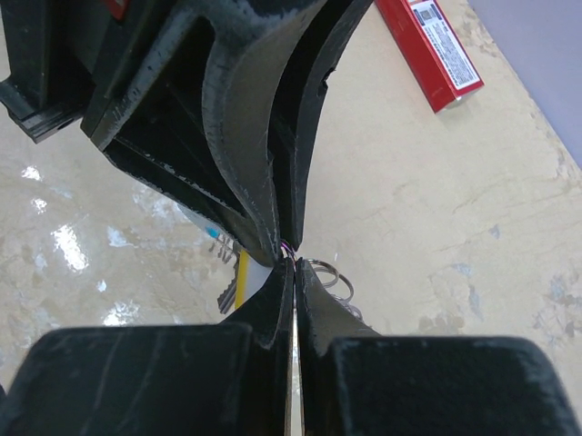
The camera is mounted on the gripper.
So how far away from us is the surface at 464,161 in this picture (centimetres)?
About 45.7 centimetres from the camera.
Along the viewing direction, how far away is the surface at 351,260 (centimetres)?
Estimated at 40.0 centimetres.
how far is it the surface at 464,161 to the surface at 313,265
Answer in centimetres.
I'd say 24.4 centimetres.
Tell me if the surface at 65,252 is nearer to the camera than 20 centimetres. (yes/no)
no
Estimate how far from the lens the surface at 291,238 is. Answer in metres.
About 0.148 metres from the camera.
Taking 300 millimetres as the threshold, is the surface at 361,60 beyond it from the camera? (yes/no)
yes
